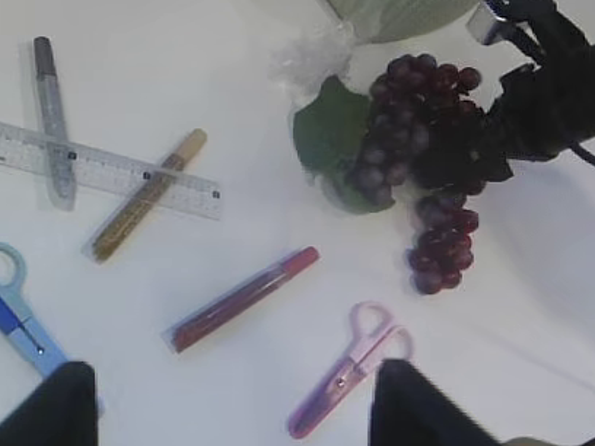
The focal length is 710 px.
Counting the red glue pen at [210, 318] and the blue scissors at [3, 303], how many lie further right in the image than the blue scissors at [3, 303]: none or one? One.
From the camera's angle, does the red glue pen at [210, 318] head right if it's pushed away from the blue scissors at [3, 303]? Yes.
